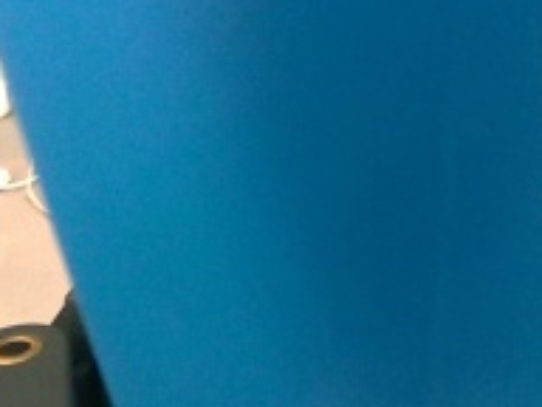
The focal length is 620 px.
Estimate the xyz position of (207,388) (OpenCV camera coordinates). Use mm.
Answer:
(-6, 18, 59)

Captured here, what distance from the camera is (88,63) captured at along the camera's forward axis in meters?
0.04

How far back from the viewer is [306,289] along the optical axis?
50mm

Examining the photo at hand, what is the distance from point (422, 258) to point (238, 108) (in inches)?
0.73

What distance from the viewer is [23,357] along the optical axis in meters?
0.08

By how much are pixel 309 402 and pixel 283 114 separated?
29 mm

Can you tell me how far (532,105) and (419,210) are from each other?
11 mm

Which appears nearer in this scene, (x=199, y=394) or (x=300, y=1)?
(x=300, y=1)

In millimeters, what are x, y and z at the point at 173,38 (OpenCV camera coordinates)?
(-6, -11, 41)

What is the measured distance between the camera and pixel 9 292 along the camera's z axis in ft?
4.44

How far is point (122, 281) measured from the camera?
5.5 centimetres

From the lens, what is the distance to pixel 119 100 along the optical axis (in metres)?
0.04

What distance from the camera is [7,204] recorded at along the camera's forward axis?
1617mm

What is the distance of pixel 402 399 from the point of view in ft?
0.18

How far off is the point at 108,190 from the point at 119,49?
0.040 ft

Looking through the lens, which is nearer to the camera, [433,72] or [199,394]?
[433,72]

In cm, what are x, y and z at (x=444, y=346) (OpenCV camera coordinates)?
(1.5, 1.2, 5.2)

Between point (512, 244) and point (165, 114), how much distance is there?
0.092 feet

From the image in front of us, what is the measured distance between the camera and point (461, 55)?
3.9 centimetres
